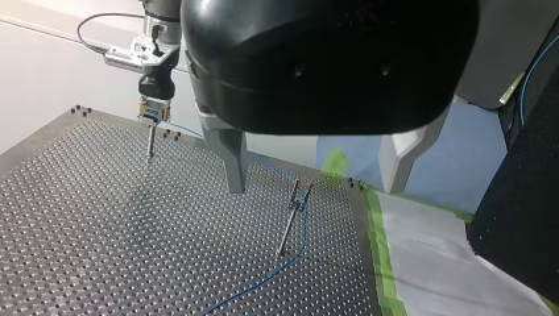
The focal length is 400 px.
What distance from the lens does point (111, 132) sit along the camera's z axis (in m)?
1.01

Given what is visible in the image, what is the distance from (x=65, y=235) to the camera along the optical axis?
26.56 inches

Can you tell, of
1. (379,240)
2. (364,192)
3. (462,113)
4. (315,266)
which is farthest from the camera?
(462,113)

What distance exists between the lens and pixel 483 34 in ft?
4.63

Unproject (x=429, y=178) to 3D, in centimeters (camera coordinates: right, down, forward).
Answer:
(47.2, 2.6, 130.7)

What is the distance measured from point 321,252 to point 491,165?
2.687 feet

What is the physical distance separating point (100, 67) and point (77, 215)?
94.3 centimetres

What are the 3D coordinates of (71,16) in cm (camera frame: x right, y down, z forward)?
(-85.6, -62.2, 162.0)

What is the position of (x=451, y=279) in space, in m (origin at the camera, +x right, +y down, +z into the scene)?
(0.370, 0.242, 0.889)

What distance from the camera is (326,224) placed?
36.06 inches

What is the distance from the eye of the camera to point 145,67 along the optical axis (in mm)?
787

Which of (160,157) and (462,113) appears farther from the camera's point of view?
(462,113)

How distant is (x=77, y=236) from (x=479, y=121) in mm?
1335

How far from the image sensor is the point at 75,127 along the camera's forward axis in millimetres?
983

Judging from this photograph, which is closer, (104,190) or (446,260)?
(104,190)

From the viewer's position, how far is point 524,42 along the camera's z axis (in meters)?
1.36

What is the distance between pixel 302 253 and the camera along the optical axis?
801mm

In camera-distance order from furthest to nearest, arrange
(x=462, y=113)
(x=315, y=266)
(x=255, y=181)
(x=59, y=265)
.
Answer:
(x=462, y=113) > (x=255, y=181) > (x=315, y=266) > (x=59, y=265)

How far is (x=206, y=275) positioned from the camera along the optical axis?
0.68 m

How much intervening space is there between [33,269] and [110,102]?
1077mm

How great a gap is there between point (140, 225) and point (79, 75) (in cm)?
101.9

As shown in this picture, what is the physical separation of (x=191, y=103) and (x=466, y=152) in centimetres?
100.5

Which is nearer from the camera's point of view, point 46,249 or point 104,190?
point 46,249
